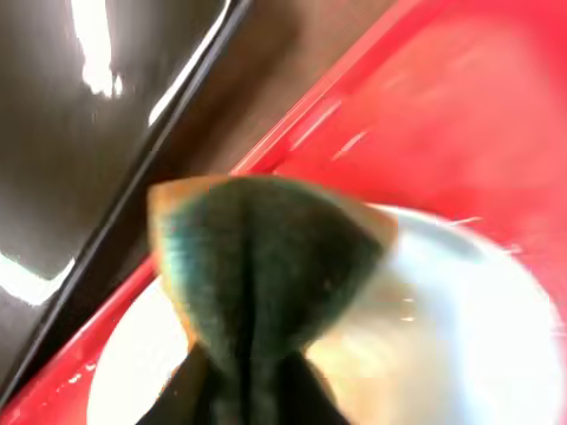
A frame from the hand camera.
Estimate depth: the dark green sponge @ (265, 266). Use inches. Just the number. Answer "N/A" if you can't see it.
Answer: 3.0
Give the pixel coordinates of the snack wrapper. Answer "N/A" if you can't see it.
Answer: N/A
